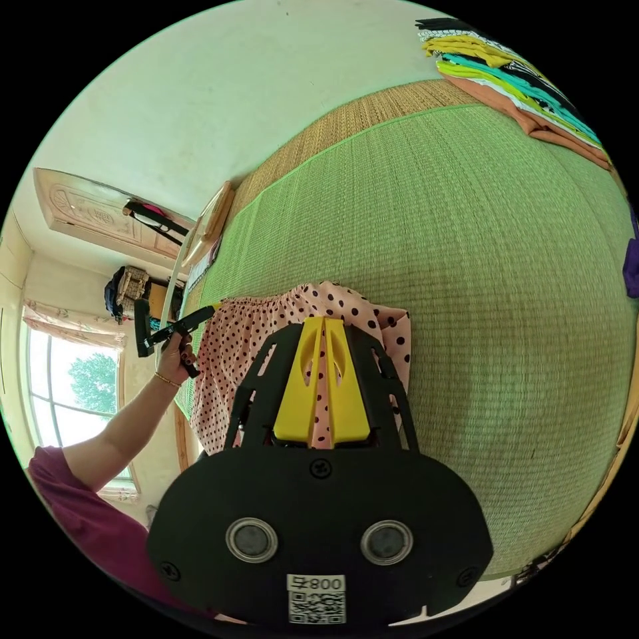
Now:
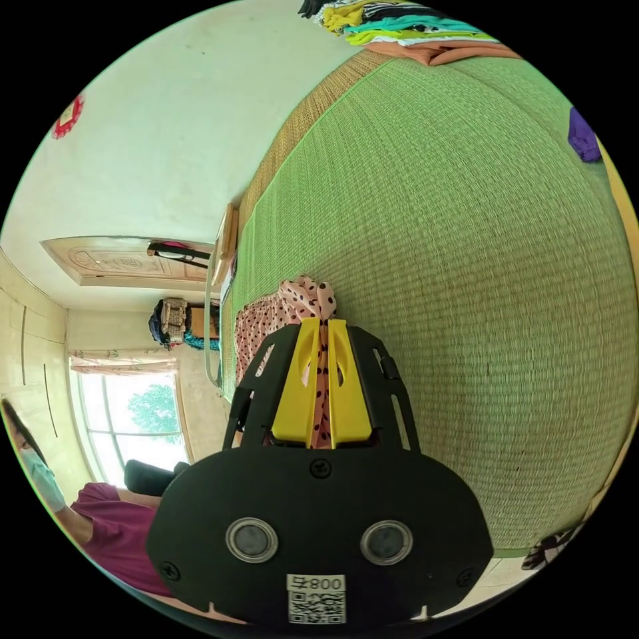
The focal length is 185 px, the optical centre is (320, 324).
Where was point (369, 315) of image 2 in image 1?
[431, 387]
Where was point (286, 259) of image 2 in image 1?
[301, 270]
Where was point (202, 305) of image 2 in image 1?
[164, 284]
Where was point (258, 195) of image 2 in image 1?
[268, 181]
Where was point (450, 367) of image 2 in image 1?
[503, 452]
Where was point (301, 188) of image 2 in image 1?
[340, 190]
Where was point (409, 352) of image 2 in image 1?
[470, 436]
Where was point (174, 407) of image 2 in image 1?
[114, 384]
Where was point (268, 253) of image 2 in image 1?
[271, 253]
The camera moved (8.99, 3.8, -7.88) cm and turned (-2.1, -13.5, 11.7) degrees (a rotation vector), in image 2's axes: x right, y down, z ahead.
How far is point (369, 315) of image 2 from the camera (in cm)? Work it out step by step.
Match in image 1: (431, 387)
Lens distortion: too large to triangulate
Depth ≈ 19.9 cm
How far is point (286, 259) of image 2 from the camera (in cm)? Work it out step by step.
Match in image 1: (301, 270)
Lens distortion: small
Corrected for the turn = (301, 270) rotated by (2.1, 13.5, -11.7) degrees = (333, 263)
Disparity in x = 333 − 286 = 47 px
Pixels from centre = 333 − 320 = 13 px
Depth = (focal length × move right − pixels from centre × move ahead) ÷ disparity = (185 × 8.99 − 13 × (-7.88)) ÷ 47 = (1663.15 − (-102.44)) ÷ 47 = 1765.59 ÷ 47 = 37.6 cm
